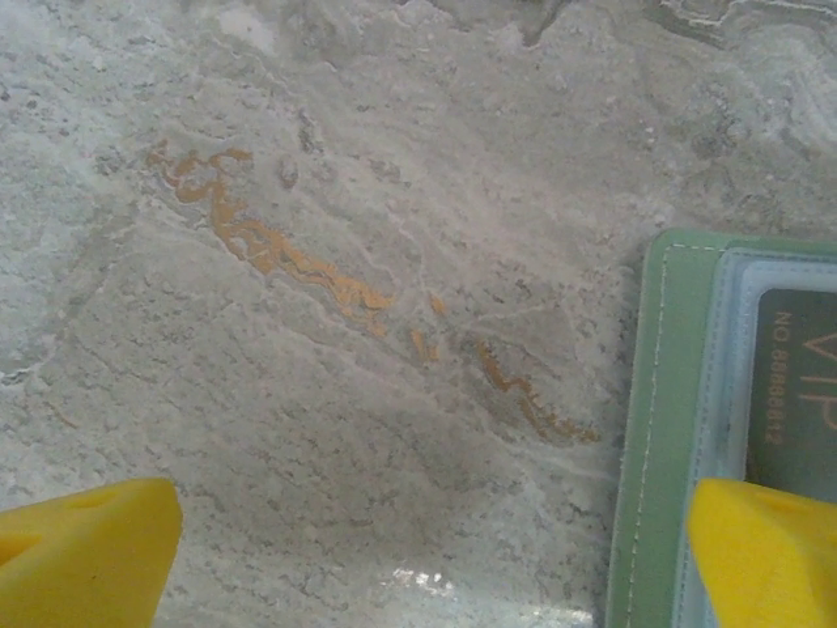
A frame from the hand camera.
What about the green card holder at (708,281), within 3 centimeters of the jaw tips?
No

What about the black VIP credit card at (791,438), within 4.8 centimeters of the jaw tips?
No

